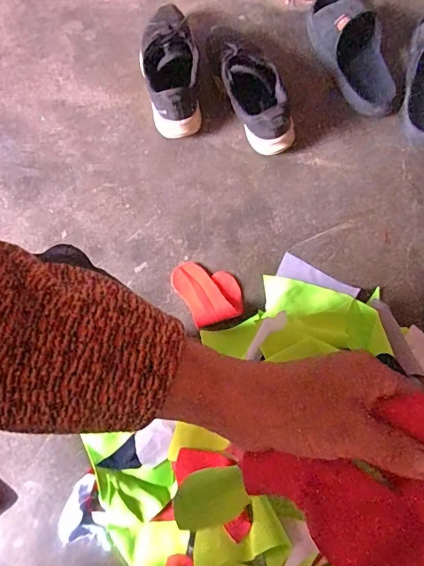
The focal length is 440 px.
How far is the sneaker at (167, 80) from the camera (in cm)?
80.2
